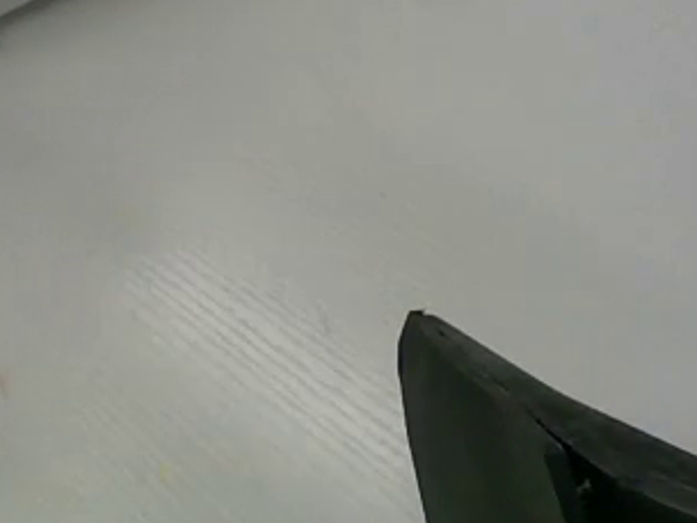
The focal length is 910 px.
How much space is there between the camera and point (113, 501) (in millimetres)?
331

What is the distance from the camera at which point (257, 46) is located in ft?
1.315

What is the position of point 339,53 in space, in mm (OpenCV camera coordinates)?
(-5, -91, 394)

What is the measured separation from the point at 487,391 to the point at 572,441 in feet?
0.053

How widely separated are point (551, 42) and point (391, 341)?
14.3 centimetres

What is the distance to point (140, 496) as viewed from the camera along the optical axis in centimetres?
33.0

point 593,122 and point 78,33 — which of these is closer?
point 593,122

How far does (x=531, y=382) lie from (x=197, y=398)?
0.797 ft

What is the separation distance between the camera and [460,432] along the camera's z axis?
4.75 inches

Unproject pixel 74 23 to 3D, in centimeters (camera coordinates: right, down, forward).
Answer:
(-13.2, -11.5, 41.9)

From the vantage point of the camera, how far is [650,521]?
0.073 m

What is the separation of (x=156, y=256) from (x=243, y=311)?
0.045 meters

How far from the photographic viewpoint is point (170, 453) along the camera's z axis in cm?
33.5

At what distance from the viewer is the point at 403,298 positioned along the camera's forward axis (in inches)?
13.73

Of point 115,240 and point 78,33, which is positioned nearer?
point 115,240

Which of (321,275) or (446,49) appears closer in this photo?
(321,275)

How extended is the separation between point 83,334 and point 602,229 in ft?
0.669

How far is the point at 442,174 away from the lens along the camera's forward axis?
1.203 feet

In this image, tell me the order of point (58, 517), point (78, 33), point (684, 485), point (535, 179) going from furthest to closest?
point (78, 33)
point (535, 179)
point (58, 517)
point (684, 485)

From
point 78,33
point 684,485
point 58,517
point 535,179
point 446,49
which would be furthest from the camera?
point 78,33

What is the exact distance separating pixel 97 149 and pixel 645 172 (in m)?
0.224

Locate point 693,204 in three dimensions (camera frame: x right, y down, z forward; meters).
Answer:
(0.124, -0.021, 0.351)

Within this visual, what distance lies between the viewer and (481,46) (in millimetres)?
387
